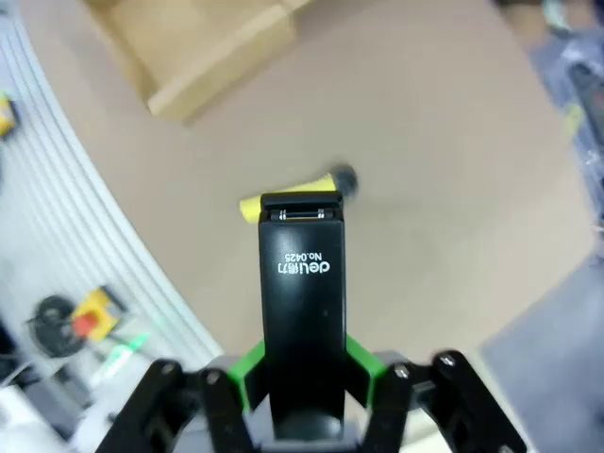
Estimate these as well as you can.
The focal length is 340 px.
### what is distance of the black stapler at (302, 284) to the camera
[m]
Depth: 0.114 meters.

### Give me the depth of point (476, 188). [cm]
40.8 centimeters or so.

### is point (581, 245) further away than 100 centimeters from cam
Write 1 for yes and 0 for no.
0

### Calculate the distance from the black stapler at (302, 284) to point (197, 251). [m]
That's roughly 0.350 meters.

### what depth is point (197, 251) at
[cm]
Its depth is about 43.6 centimeters.

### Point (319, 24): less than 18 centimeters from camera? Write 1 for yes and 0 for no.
0

